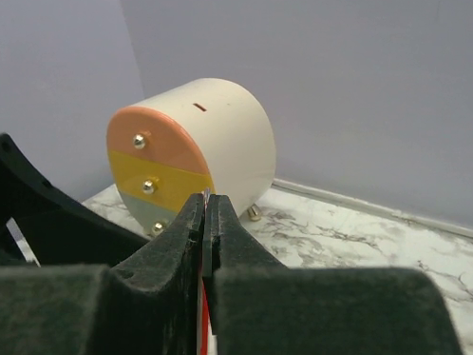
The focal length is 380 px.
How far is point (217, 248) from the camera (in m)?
0.090
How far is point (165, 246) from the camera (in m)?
0.090
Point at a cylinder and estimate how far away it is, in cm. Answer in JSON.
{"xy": [198, 136], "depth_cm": 49.5}
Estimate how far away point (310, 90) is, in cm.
67.1
